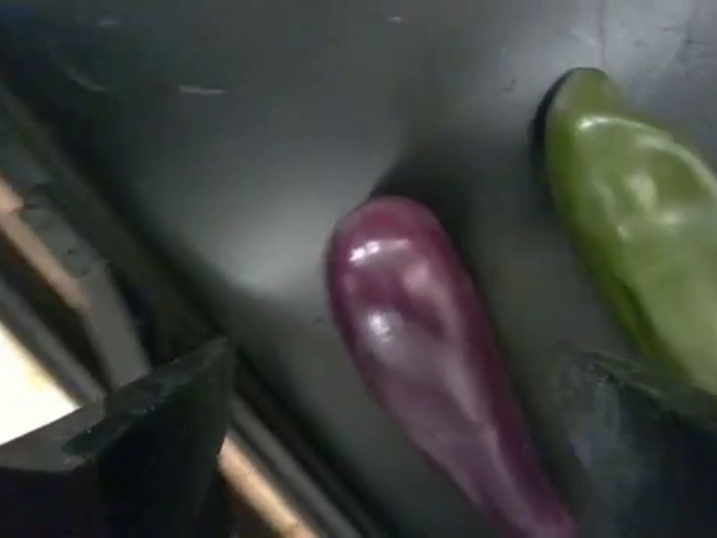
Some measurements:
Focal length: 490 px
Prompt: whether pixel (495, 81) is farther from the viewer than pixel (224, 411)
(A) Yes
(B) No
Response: A

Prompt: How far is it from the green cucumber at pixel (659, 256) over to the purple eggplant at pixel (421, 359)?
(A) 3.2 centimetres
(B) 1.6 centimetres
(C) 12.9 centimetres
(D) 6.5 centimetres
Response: D

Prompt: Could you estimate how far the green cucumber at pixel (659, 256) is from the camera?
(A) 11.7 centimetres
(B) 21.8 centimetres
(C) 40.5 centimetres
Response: A

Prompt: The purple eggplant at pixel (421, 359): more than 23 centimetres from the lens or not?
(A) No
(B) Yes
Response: A

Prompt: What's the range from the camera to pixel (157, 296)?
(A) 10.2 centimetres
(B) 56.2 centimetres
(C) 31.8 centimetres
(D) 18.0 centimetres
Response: D

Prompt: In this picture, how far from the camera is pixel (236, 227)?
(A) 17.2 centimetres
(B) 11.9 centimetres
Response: A

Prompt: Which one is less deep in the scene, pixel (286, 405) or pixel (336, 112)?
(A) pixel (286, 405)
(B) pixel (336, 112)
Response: B

